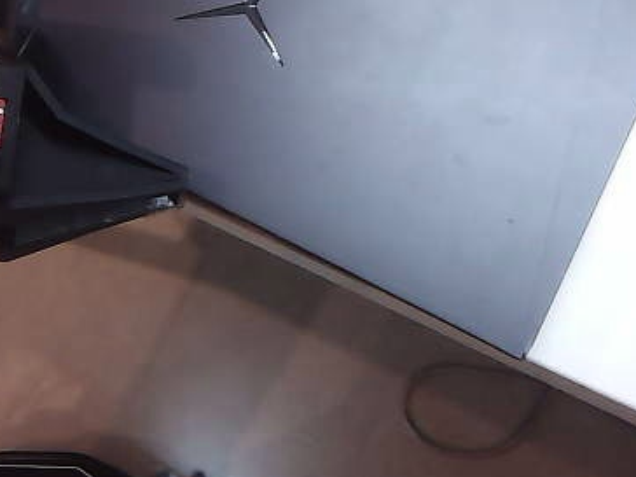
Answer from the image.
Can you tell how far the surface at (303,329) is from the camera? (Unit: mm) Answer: 1125 mm
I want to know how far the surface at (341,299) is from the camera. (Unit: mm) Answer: 1133 mm
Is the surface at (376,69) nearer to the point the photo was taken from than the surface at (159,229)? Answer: Yes
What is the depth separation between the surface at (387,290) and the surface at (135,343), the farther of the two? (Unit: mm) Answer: 804 mm
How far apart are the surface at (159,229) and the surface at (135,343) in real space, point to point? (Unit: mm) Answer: 169 mm
